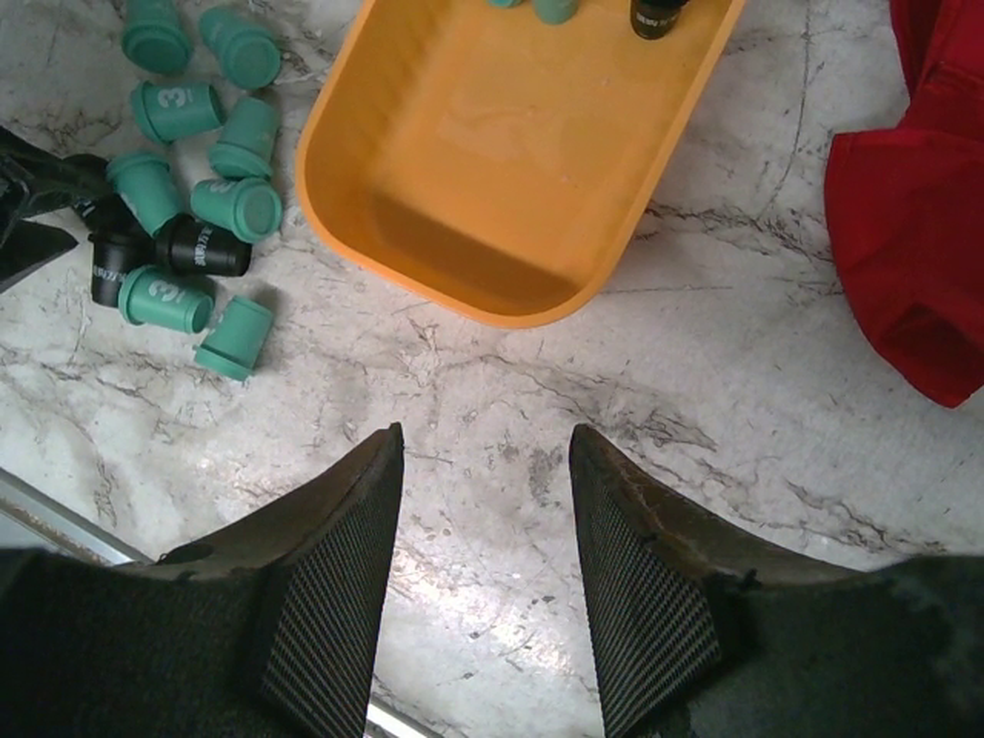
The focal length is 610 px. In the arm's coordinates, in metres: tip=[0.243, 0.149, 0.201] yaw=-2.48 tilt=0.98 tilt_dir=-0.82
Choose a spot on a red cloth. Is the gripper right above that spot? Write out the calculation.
Red cloth: at (903, 185)
Where the gripper would land: (532, 437)
Error right in the image ~ 0.186 m
Error up in the image ~ 0.122 m
Image right, in the arm's axes = (cos(yaw), sin(yaw)) = (cos(-2.48), sin(-2.48)) = (-0.789, -0.614)
Image up, in the arm's axes = (-sin(yaw), cos(yaw)) = (0.614, -0.789)
Move = error right * image right + error up * image up = 0.186 * (-0.789, -0.614) + 0.122 * (0.614, -0.789) = (-0.072, -0.210) m
Goal = tip + move = (0.243, 0.149) + (-0.072, -0.210) = (0.171, -0.061) m
Length of the move = sqrt((-0.072)**2 + (-0.210)**2) = 0.222 m
Lined up (within 0.02 m)? 0.222 >= 0.02, so no
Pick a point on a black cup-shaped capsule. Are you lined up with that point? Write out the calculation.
Black cup-shaped capsule: at (192, 246)
Where the gripper would land: (532, 437)
Error right in the image ~ -0.186 m
Error up in the image ~ 0.106 m
Image right, in the arm's axes = (cos(yaw), sin(yaw)) = (cos(-2.48), sin(-2.48)) = (-0.789, -0.614)
Image up, in the arm's axes = (-sin(yaw), cos(yaw)) = (0.614, -0.789)
Move = error right * image right + error up * image up = -0.186 * (-0.789, -0.614) + 0.106 * (0.614, -0.789) = (0.212, 0.031) m
Goal = tip + move = (0.243, 0.149) + (0.212, 0.031) = (0.455, 0.180) m
Length of the move = sqrt(0.212**2 + 0.031**2) = 0.214 m
Lined up (within 0.02 m)? 0.214 >= 0.02, so no
